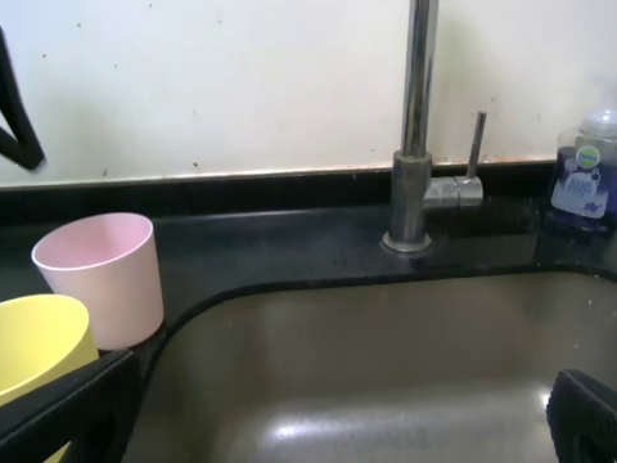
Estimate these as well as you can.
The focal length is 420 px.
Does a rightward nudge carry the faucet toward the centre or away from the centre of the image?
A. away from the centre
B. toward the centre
A
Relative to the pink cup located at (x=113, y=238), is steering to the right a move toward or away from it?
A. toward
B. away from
B
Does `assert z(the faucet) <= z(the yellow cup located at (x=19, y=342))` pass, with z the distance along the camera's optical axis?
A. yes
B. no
B
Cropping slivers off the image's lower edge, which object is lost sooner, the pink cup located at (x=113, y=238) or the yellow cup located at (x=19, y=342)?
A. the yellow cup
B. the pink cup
A
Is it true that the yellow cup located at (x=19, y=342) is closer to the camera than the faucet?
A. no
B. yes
B
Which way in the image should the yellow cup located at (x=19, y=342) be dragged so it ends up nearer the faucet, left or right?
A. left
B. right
B
